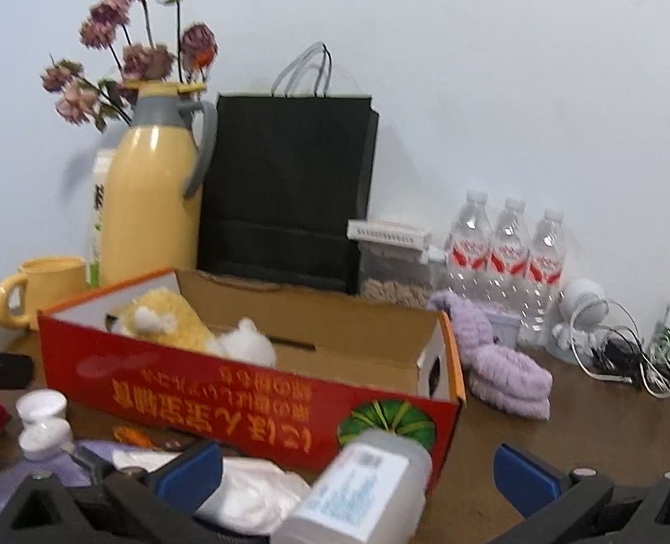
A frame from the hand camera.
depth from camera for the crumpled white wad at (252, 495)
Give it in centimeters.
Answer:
about 15.2 centimetres
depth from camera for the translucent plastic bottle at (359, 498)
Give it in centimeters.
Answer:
about 14.1 centimetres
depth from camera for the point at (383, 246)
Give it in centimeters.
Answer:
about 52.9 centimetres
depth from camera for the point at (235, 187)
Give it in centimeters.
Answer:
about 60.9 centimetres
